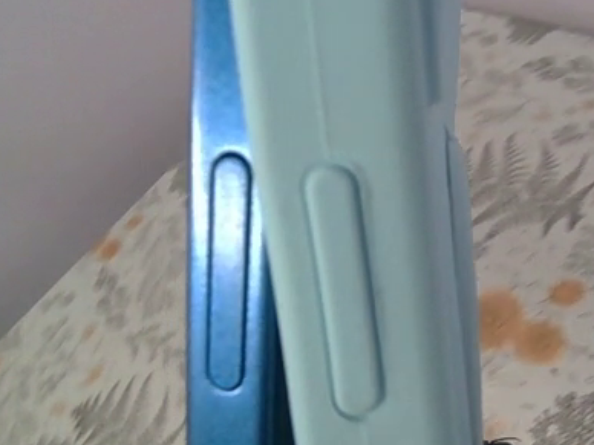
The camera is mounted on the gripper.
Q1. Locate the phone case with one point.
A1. <359, 262>

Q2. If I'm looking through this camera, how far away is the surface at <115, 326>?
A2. The surface at <115, 326> sits 26.4 inches from the camera.

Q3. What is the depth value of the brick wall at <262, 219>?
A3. I can't answer that: there isn't a brick wall in the photo.

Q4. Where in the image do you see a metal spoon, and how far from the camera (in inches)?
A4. I don't see any metal spoon in this image.

